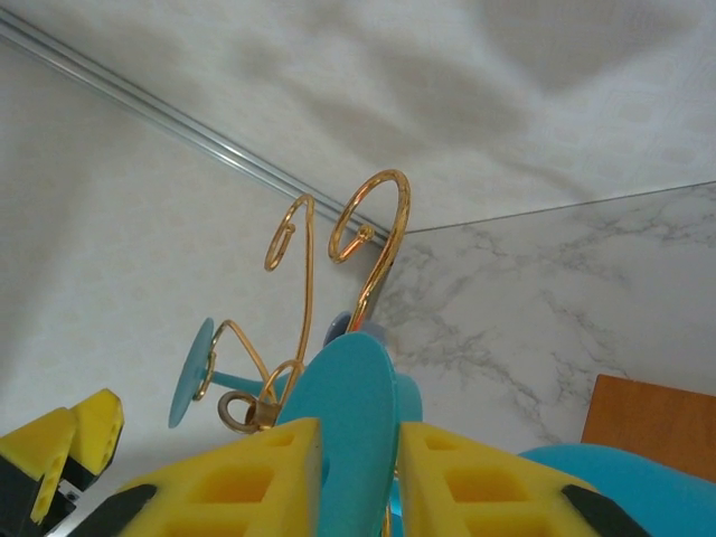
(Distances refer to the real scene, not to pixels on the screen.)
**how far is it point (686, 427) to point (498, 171)**
314 mm.

**how far is it point (225, 177) to point (55, 24)**
305 mm.

**how far is it point (333, 147) to point (461, 97)**
243 mm.

**Which one is closer to the lens, point (55, 24) or point (578, 45), in this image?**
Point (578, 45).

**Please determine whether point (498, 171) is closer to the camera than point (225, 177). Return a boolean.**
True

**Do you think point (333, 147) or point (461, 97) is closer to the camera?**
Point (461, 97).

